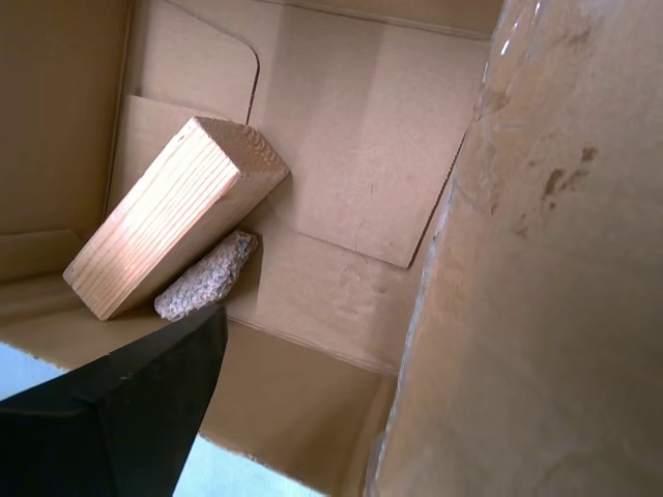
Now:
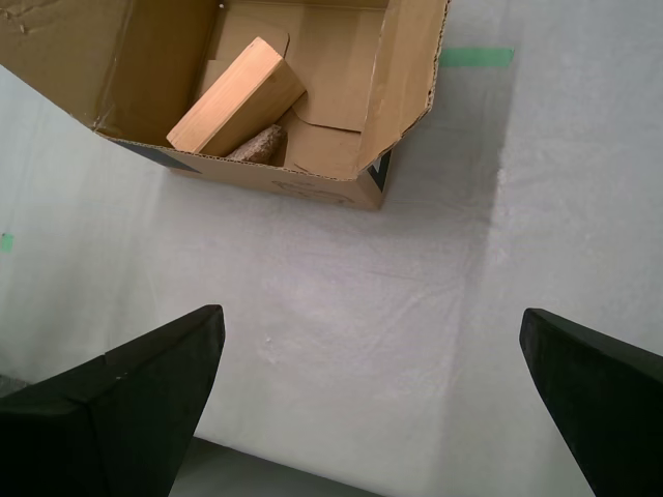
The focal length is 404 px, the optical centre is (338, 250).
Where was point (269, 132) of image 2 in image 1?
[231, 255]
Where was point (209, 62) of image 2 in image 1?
[132, 100]
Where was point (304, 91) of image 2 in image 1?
[285, 175]
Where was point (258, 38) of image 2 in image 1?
[192, 124]
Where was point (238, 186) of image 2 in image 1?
hidden
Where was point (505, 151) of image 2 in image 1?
hidden
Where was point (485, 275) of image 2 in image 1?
out of view
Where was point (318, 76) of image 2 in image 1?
[310, 145]
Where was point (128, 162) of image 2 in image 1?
hidden
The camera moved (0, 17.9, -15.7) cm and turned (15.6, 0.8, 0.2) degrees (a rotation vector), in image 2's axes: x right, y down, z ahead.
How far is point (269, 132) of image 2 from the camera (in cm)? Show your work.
Match in image 1: (231, 255)
Lens distortion: small
Corrected for the turn = (231, 255) rotated by (-15.6, -0.8, -0.2) degrees = (220, 369)
Shift in y = 369 - 132 = 237 px
Pixels from centre = 369 - 250 = 119 px
Depth = (focal length × move down - pixels from centre × move ahead) / shift = (404 × 17.9 - 119 × (-15.7)) / 237 = (7231.6 - (-1868.3)) / 237 = 9099.9 / 237 = 38.4 cm
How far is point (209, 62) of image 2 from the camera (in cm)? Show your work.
Match in image 1: (132, 100)
Lens distortion: small
Corrected for the turn = (132, 100) rotated by (-15.6, -0.8, -0.2) degrees = (137, 216)
Shift in y = 216 - 62 = 154 px
Pixels from centre = 216 - 250 = -34 px
Depth = (focal length × move down - pixels from centre × move ahead) / shift = (404 × 17.9 - (-34) × (-15.7)) / 154 = (7231.6 - 533.8) / 154 = 6697.8 / 154 = 43.5 cm
